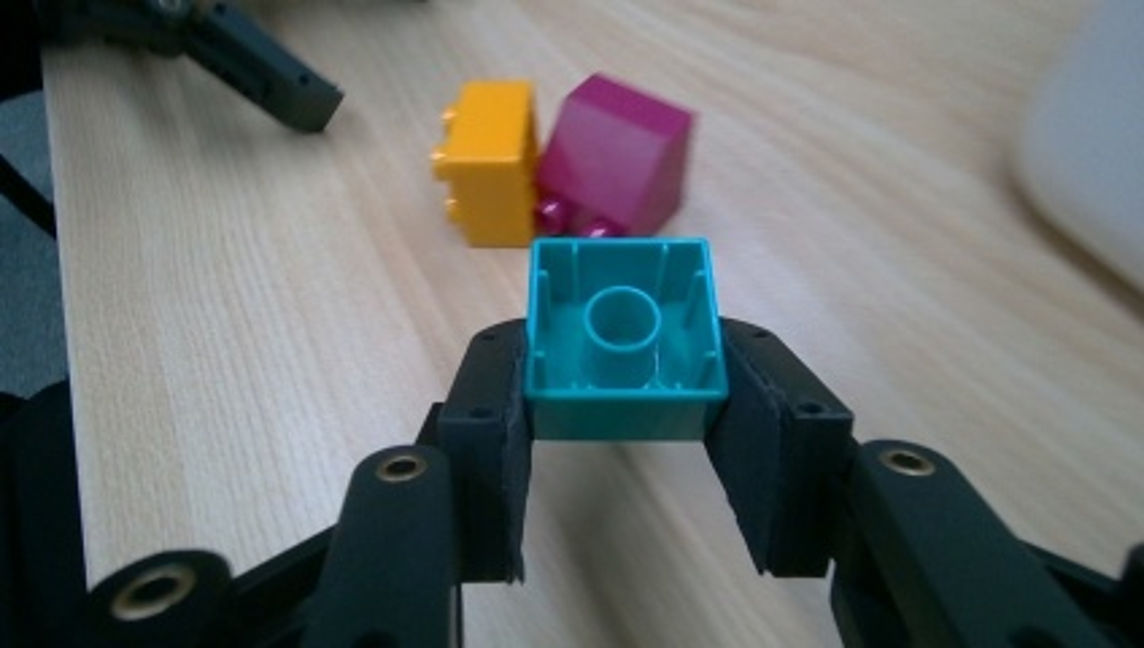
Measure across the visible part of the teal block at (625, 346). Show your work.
Actual size: about 3.1 cm
Edge pixels: (625, 238), (625, 438)
Size in pixels = 438 - 238 = 200 px
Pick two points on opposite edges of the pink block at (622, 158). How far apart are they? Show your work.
Actual size: about 3.6 cm
Edge pixels: (546, 148), (685, 167)
Size in pixels = sqrt((685 - 546)^2 + (167 - 148)^2) = 140 px
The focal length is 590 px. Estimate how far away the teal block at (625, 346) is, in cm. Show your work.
Distance from the camera = focal length * actual size / size in pixels = 590 * 3.1 / 200 = 9.1 cm
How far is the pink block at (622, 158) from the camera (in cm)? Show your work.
Distance from the camera = focal length * actual size / size in pixels = 590 * 3.6 / 140 = 15.2 cm
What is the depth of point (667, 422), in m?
0.087
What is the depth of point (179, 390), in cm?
14.4
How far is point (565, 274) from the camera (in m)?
0.093
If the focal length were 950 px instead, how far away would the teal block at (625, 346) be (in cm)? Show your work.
Distance from the camera = focal length * actual size / size in pixels = 950 * 3.1 / 200 = 14.7 cm
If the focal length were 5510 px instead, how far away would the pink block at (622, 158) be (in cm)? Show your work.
Distance from the camera = focal length * actual size / size in pixels = 5510 * 3.6 / 140 = 141.7 cm
